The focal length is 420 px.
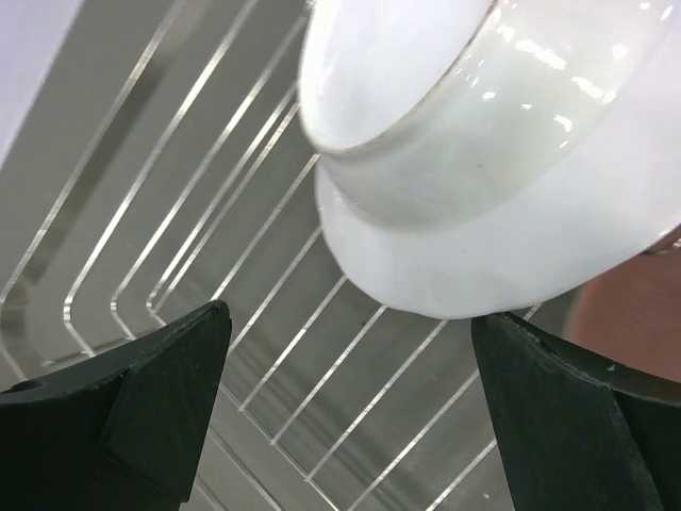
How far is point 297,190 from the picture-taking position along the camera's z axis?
0.28 metres

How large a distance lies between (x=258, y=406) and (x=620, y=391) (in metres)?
0.26

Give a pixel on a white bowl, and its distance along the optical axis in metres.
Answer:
[479, 160], 0.109 metres

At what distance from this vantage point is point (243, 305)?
0.964 ft

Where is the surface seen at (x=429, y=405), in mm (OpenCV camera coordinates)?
(51, 91, 253)

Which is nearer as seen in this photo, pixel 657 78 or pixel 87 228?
pixel 657 78

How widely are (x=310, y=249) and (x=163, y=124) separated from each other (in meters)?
0.16

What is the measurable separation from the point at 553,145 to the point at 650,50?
0.03 metres

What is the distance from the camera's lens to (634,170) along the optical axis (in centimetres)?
9.5

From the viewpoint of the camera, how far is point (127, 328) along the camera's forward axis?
1.067 feet

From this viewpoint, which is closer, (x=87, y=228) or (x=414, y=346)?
(x=414, y=346)

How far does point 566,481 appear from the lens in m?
0.08

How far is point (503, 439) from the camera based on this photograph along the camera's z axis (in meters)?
0.12

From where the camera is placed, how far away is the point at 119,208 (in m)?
0.33

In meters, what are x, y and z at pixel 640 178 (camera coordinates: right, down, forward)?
(0.067, -0.018, 0.094)

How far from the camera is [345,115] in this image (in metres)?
0.14

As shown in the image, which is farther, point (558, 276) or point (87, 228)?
point (87, 228)

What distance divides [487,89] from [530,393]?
74 millimetres
